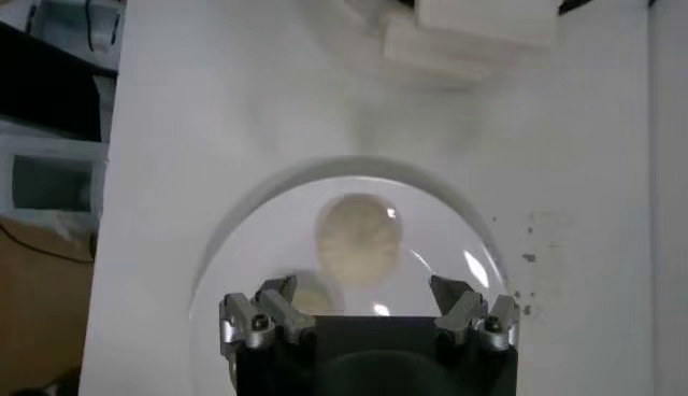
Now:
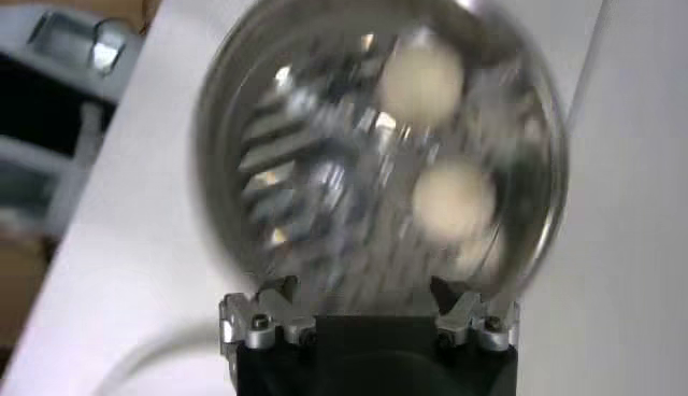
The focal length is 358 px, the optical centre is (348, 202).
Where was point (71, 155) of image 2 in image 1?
[97, 136]
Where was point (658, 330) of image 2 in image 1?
out of view
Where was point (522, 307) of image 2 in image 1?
[667, 62]
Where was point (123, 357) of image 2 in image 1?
[216, 226]
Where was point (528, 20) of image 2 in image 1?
out of view
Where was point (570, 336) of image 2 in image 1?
out of view
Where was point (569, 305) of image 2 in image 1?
out of view
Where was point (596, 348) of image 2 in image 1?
out of view
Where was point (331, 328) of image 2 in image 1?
on the gripper
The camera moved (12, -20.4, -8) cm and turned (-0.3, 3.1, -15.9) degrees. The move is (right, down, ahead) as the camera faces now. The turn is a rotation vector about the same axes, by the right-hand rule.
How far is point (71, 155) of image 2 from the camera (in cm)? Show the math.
In image 1: (97, 136)
Lens distortion: small
With the camera's turn undone = (97, 136) rotated by (0.3, -3.1, 15.9) degrees = (96, 60)
Parallax in y = 60 - 155 = -95 px
Pixels from centre = 60 - 202 = -142 px
Depth = (focal length * move down - pixels from centre * move ahead) / parallax = (358 * (-20.4) - (-142) * (-8)) / (-95) = (-7303.2 - 1136) / (-95) = -8439.2 / (-95) = 88.8 cm
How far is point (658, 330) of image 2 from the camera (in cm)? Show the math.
In image 1: out of view, so can't triangulate
Estimated depth ≈ 53.4 cm
